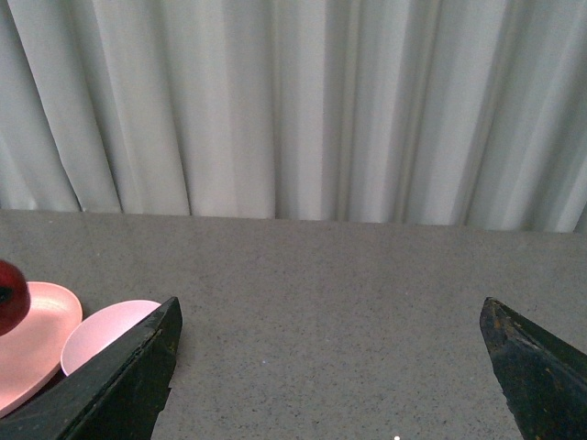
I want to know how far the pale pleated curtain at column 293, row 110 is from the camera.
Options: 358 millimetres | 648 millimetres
648 millimetres
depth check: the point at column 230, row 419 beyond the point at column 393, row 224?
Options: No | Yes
No
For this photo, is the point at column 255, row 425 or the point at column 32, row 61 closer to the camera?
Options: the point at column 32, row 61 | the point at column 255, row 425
the point at column 255, row 425
